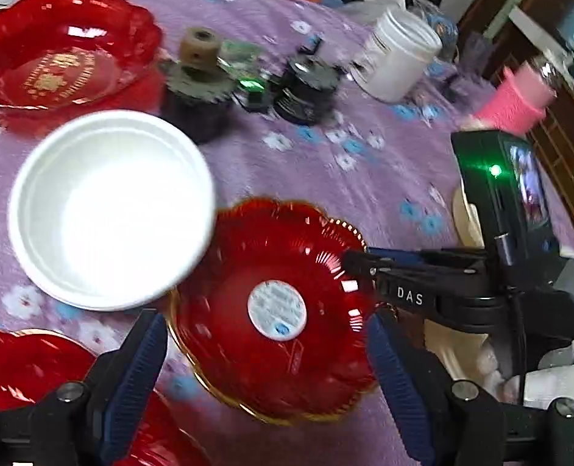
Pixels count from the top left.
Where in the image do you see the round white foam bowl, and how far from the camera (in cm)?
(112,210), 24cm

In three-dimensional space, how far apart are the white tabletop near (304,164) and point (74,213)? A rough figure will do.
Not in frame.

